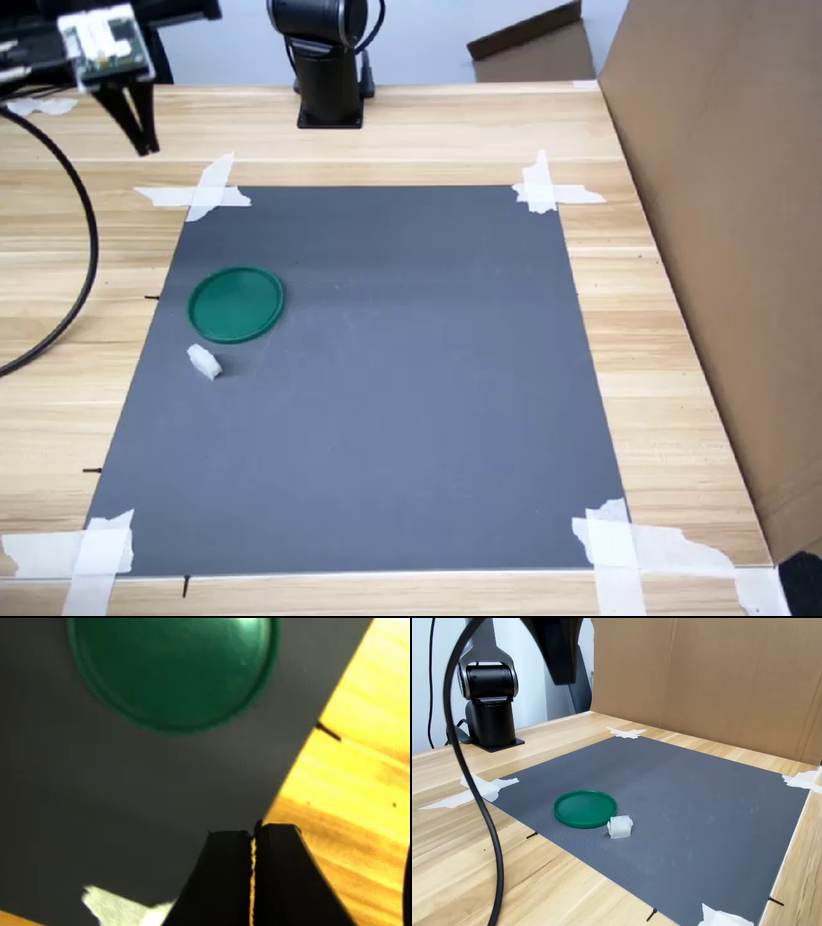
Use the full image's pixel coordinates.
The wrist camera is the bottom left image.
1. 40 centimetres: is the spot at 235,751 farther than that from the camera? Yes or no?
No
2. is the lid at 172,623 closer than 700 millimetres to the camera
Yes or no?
Yes
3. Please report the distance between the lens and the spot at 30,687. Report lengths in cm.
29.8
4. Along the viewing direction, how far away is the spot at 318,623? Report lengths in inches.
11.5
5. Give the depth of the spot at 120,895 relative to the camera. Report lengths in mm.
322
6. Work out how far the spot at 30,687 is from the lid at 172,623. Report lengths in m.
0.062
